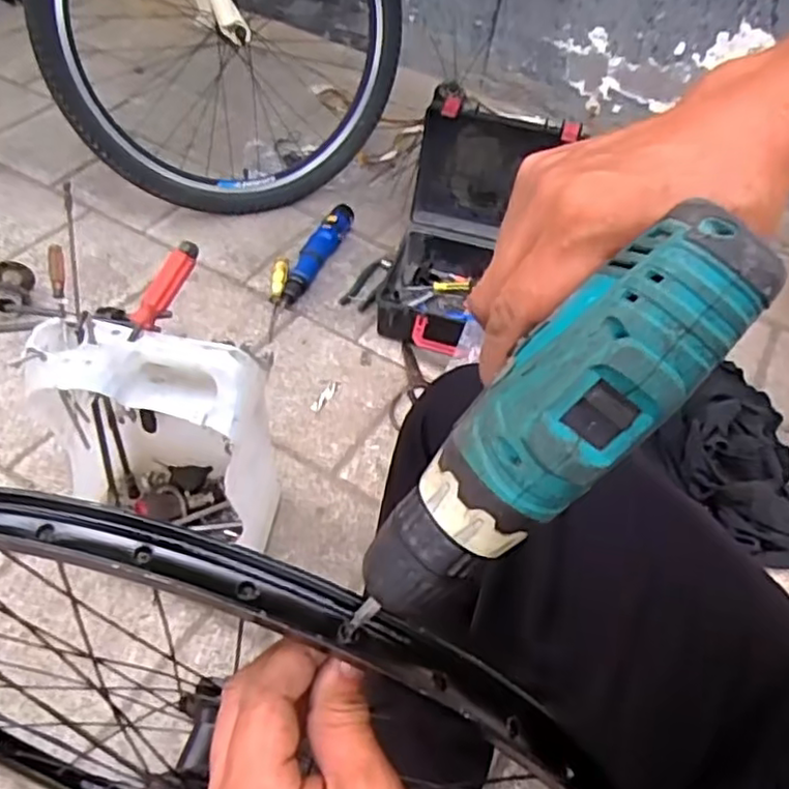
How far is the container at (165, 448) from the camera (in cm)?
80.9
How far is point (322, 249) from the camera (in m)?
1.268
